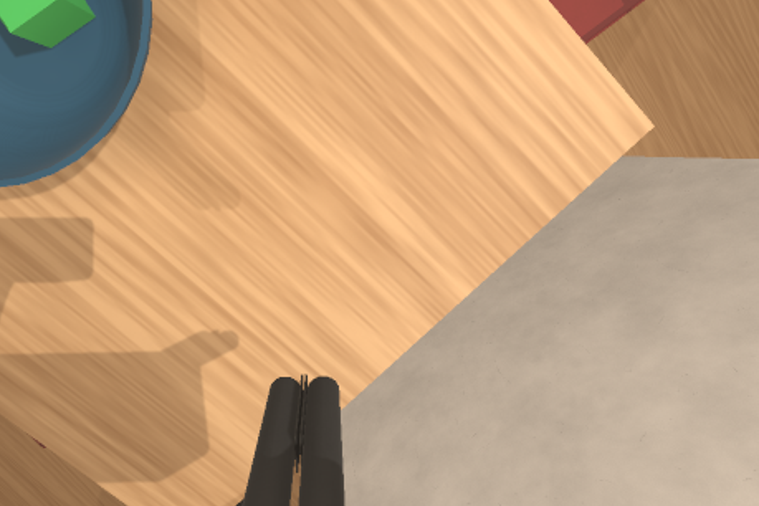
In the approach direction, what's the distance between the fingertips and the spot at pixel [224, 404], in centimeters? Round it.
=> Approx. 9cm.
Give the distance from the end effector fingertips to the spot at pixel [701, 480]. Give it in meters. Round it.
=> Approx. 0.36m.
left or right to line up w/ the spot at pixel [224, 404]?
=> Left.
